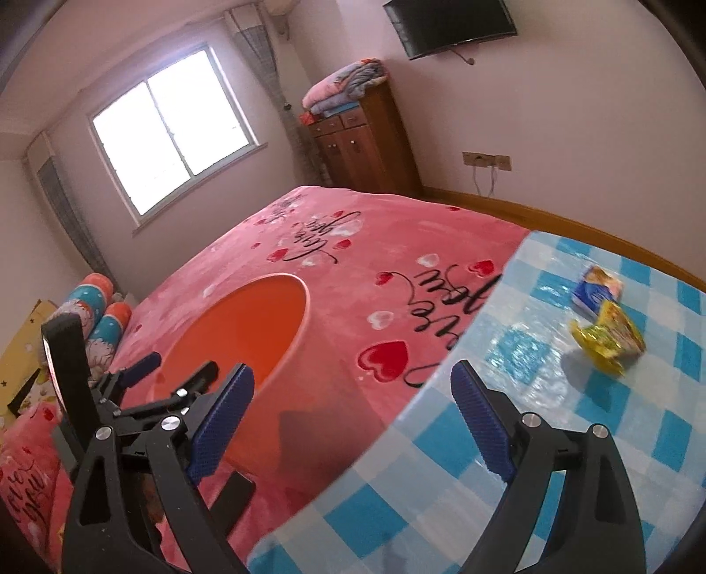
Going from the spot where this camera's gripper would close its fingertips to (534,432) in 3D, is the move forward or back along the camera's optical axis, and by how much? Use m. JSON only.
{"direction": "back", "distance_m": 0.068}

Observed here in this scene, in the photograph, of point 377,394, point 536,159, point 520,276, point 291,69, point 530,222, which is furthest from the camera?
point 291,69

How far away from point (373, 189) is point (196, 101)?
1971 mm

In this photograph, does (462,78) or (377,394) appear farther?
(462,78)

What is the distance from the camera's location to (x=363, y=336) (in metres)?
0.512

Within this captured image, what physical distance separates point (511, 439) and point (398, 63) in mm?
1985

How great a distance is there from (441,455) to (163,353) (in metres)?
0.902

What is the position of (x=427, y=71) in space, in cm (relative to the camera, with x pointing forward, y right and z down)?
(119.4, 43.7, -133.0)

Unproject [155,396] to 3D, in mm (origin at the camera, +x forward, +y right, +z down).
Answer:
(216, -213, 111)

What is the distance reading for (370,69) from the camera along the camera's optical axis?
1.350 meters

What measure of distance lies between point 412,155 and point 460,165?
439 mm

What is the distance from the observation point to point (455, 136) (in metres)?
1.414

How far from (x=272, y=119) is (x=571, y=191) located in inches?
99.51

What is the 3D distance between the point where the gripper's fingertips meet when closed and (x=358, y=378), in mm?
335

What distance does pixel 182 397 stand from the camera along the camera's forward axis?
0.151 metres

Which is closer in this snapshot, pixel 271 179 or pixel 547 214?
pixel 547 214

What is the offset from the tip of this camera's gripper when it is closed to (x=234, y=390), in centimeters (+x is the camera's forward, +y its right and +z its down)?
(-3.5, -4.8, 0.2)

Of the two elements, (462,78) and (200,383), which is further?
(462,78)

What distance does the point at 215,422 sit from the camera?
0.077 metres

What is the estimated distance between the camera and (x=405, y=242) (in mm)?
678

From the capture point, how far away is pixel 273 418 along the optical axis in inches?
7.11

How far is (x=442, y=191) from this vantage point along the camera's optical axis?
183.0 centimetres

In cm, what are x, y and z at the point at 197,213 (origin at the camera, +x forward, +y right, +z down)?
(216.3, -147.8, -74.3)

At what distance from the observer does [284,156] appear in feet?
7.854

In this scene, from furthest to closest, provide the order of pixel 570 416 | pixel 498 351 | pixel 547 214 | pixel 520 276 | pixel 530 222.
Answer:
1. pixel 530 222
2. pixel 547 214
3. pixel 520 276
4. pixel 498 351
5. pixel 570 416

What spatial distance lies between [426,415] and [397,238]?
0.536m

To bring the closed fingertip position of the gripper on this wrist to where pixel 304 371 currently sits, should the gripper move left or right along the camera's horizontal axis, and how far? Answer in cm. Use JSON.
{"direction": "left", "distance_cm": 4.0}
